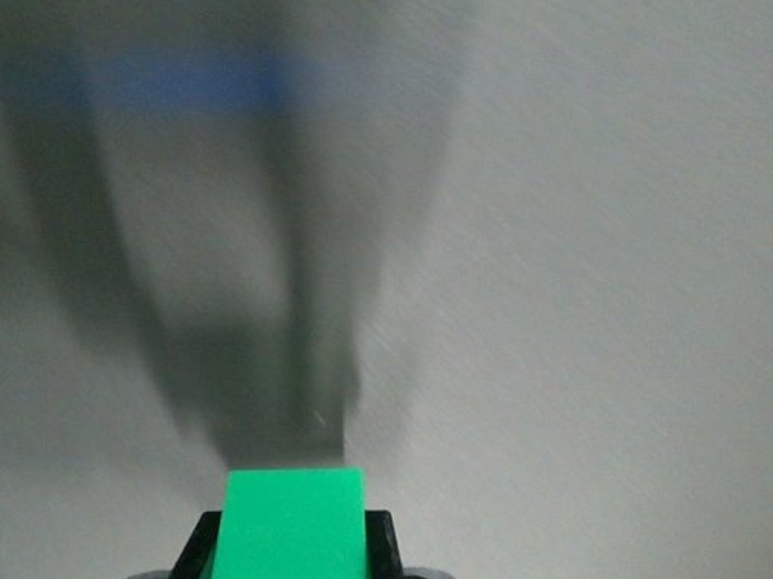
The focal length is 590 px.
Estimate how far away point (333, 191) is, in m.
0.122
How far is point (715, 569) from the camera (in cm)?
22.9
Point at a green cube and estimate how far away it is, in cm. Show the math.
Position in the image: (291, 564)
Edges: (210, 568), (366, 565)
Size in pixels = sqrt((366 - 210)^2 + (568 - 565)^2) = 156 px
Physical size: about 3.4 cm
Distance from the camera = focal length * physical size / size in pixels = 590 * 3.4 / 156 = 12.9 cm
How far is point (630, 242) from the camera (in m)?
0.135
